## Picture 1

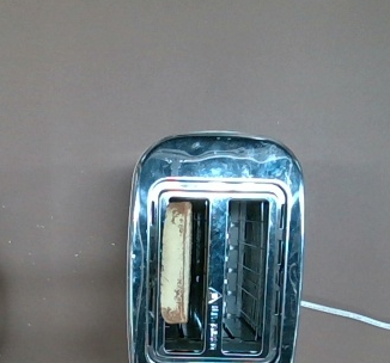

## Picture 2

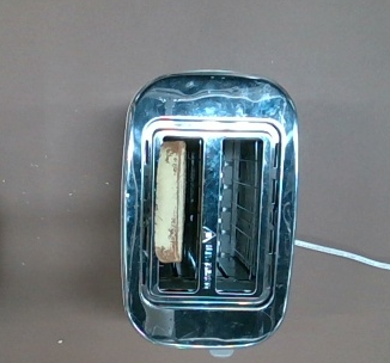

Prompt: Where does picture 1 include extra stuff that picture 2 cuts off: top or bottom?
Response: top

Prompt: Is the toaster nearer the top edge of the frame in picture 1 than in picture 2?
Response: no

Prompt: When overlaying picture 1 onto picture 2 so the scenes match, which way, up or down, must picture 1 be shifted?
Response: up

